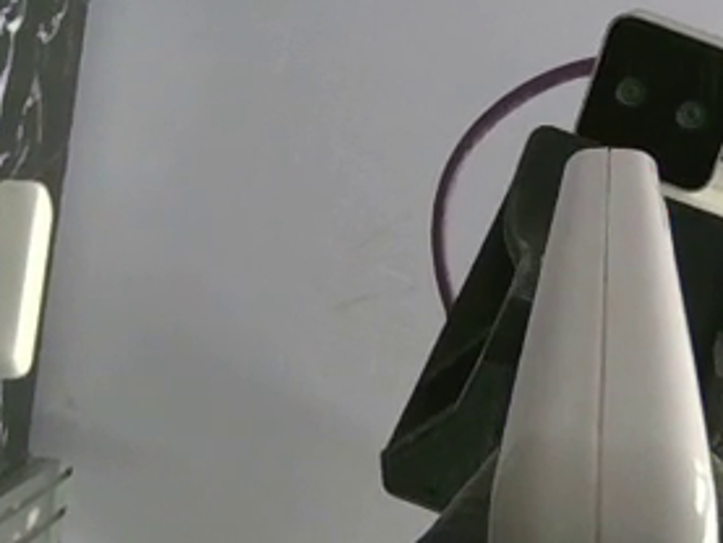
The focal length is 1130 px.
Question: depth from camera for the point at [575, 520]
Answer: It's about 7.9 cm away.

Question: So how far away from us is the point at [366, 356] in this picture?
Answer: Maybe 83.9 cm.

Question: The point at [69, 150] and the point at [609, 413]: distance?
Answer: 72.3 cm or so.

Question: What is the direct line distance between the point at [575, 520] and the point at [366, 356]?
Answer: About 76.2 cm apart.

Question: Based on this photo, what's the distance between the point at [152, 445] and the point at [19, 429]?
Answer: approx 11.1 cm

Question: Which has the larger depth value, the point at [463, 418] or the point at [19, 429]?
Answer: Probably the point at [19, 429].

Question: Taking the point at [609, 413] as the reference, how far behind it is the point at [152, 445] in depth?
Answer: The point at [152, 445] sits 77.7 cm further back.

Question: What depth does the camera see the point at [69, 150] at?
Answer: Close to 77.8 cm.

